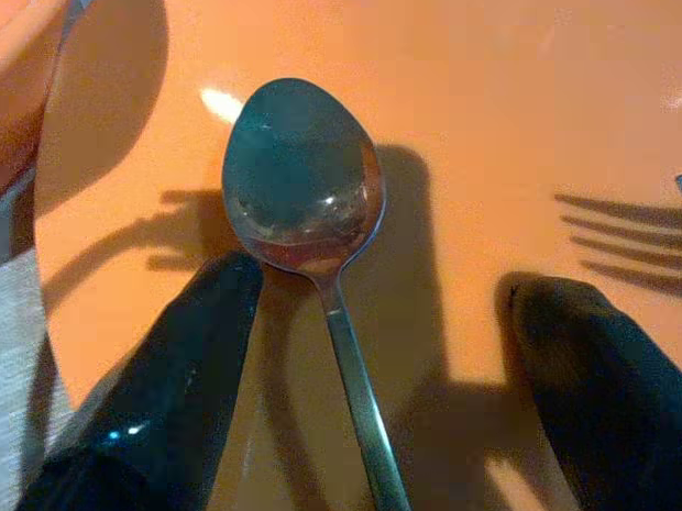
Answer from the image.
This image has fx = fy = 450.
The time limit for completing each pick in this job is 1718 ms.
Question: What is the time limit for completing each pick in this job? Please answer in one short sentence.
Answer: The time limit for each pick is 1718 ms.

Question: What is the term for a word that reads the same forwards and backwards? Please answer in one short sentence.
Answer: Such a word is called a palindrome.

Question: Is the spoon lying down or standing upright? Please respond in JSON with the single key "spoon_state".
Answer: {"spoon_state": "lying down"}

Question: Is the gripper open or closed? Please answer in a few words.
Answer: The gripper is open.

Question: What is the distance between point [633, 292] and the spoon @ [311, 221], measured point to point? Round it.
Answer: 3 inches

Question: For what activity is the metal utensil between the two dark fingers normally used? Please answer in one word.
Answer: Eating

